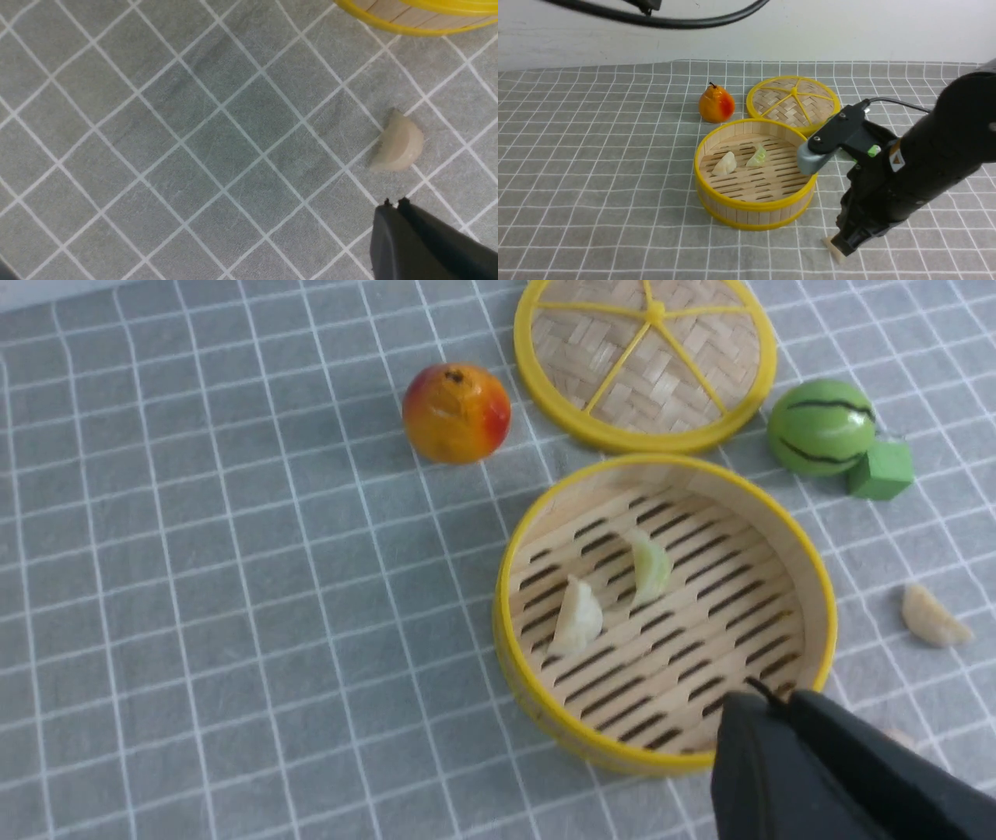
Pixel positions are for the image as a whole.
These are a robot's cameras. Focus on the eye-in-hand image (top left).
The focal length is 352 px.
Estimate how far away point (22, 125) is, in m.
0.263
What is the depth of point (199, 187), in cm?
26.5
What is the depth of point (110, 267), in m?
0.269
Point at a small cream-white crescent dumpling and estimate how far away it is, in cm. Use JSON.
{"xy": [399, 142], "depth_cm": 25.0}
